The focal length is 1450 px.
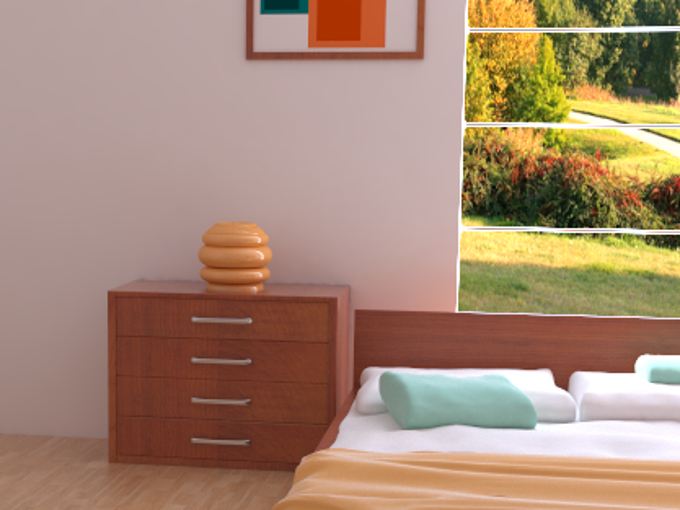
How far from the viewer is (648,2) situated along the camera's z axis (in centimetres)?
722

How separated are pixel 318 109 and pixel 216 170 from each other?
44 centimetres

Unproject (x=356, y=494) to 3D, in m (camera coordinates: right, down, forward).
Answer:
(0.04, 0.57, 3.41)

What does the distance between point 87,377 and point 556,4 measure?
3.16 metres

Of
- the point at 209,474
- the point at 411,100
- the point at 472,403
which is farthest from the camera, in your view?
the point at 411,100

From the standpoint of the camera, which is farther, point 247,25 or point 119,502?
point 247,25

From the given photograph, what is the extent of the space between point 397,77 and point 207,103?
700 mm

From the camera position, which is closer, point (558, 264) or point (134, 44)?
point (134, 44)

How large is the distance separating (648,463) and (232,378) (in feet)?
5.75

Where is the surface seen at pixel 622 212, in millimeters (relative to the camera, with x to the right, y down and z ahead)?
(1385, -202, 7305)

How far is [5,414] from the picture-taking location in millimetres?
5552

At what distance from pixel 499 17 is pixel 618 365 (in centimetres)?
272

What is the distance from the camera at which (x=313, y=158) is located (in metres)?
5.35

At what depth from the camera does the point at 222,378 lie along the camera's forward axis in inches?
198

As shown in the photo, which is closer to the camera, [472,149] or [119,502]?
[119,502]

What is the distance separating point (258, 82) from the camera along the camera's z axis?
5.35 metres

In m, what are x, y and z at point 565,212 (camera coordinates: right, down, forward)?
(1.11, -0.20, 7.33)

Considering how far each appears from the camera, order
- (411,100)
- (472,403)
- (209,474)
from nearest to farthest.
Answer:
(472,403), (209,474), (411,100)

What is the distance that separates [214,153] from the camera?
5.38 meters

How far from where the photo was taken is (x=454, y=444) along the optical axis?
13.3 feet

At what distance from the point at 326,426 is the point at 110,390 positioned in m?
0.78

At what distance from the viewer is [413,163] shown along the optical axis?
209 inches

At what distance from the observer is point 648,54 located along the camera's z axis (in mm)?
7236
